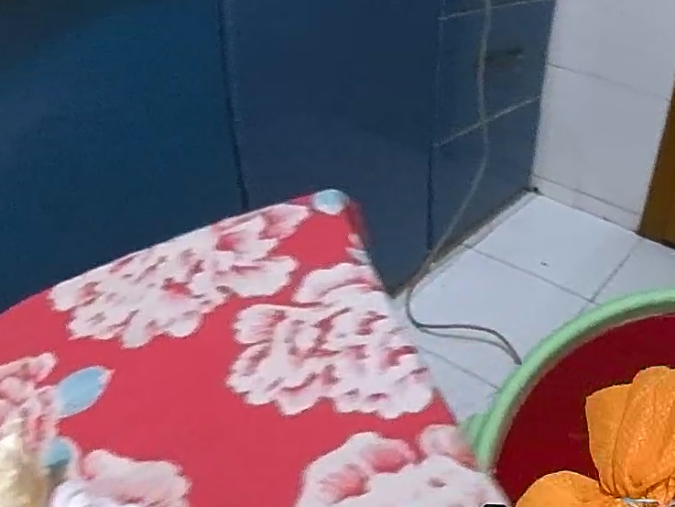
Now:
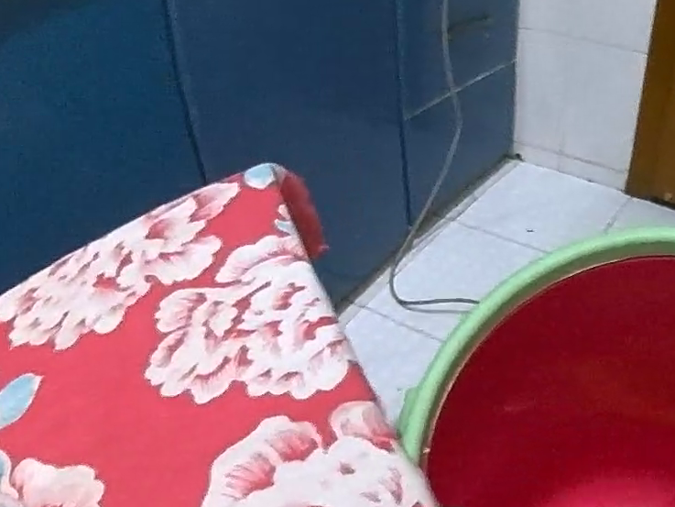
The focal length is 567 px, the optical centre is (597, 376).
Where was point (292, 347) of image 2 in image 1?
[377, 370]
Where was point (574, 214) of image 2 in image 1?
[588, 252]
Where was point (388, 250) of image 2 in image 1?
[407, 273]
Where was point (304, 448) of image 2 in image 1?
[396, 462]
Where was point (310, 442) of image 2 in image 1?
[401, 457]
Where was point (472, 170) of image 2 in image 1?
[492, 200]
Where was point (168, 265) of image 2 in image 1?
[243, 278]
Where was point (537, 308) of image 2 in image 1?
[588, 352]
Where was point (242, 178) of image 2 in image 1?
[310, 201]
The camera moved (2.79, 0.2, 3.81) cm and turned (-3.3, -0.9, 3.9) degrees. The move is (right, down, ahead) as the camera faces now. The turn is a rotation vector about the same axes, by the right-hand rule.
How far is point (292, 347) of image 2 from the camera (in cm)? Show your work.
Match in image 1: (377, 370)
Lens distortion: too large to triangulate
Estimated depth: about 20.5 cm
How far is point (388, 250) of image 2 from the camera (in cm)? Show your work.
Match in image 1: (407, 273)
Lens distortion: too large to triangulate
Estimated depth: about 99.9 cm
